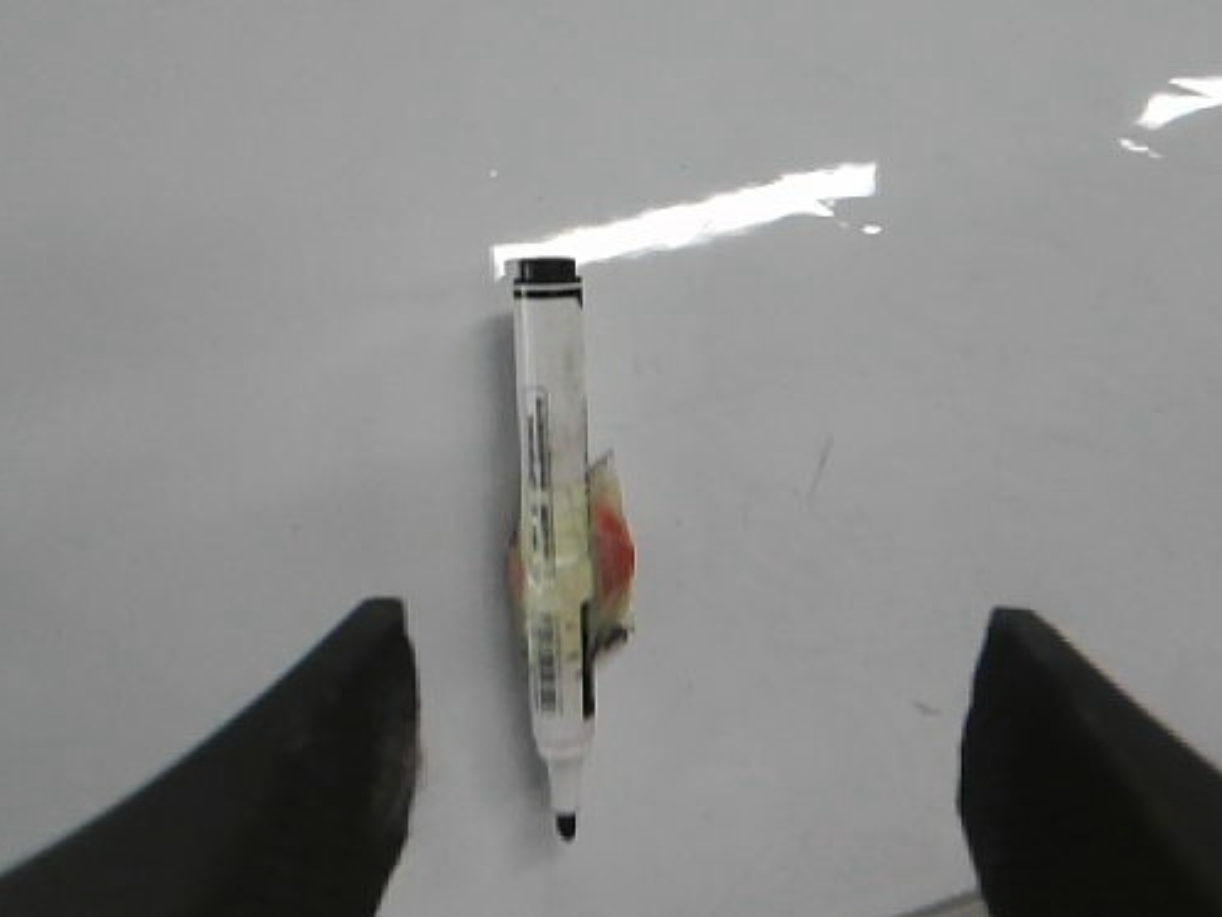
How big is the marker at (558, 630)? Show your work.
True size ≈ 14.1 cm
Edge pixels: (543, 258), (568, 840)
Apparent size = √((568 - 543)² + (840 - 258)²) = 583 px
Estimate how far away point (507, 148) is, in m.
0.283
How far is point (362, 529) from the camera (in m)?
0.283
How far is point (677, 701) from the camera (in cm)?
30.3
